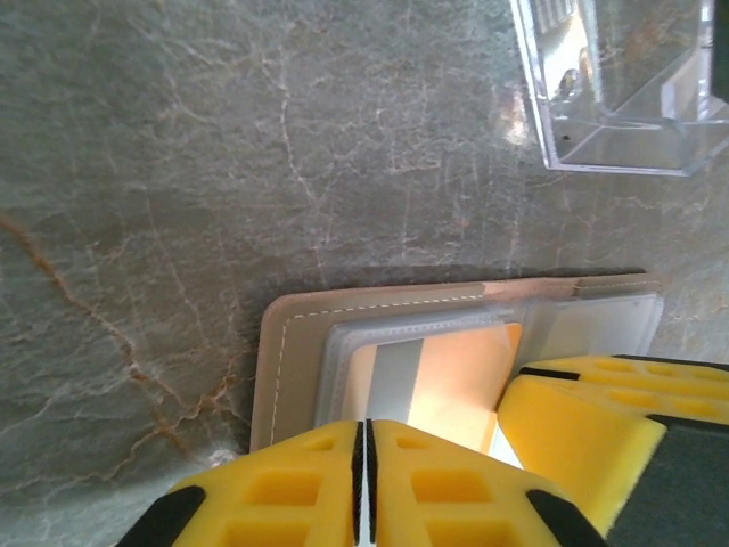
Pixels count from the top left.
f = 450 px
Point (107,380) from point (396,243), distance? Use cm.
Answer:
6.2 centimetres
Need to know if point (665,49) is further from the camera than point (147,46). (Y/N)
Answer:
Y
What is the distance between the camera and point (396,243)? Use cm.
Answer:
10.0 centimetres
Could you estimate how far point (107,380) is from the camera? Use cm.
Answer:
7.7 centimetres
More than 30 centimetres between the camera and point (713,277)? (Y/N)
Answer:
N
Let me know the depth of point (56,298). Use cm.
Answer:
6.8 centimetres
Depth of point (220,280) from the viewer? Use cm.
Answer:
8.1 centimetres
